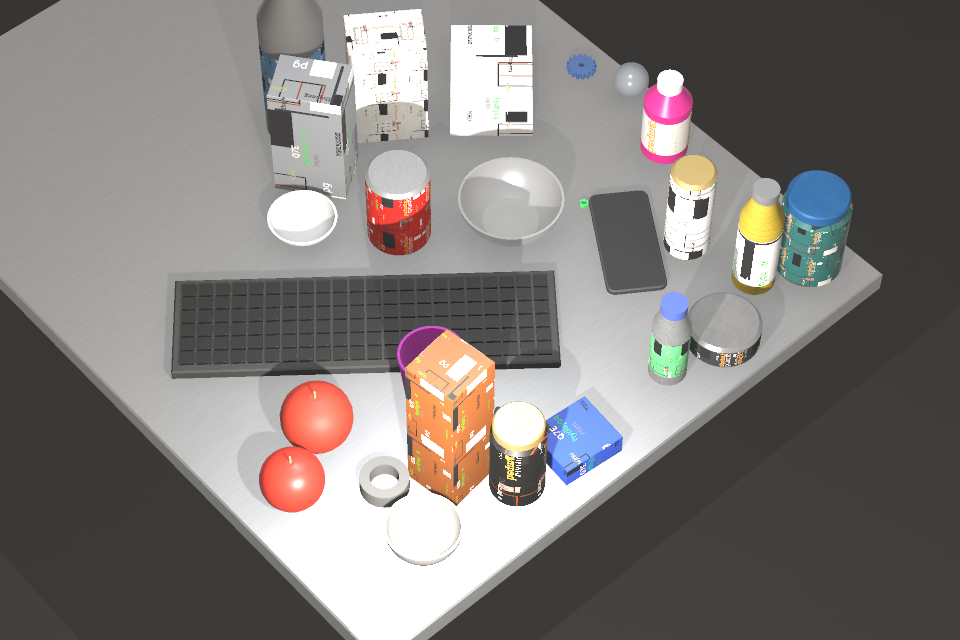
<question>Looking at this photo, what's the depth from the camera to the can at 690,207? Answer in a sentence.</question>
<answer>Its depth is about 2.81 m.</answer>
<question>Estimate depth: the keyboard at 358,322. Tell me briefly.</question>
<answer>Estimated at 2.81 m.</answer>
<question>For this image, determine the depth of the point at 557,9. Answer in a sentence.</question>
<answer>It's 4.35 m away.</answer>
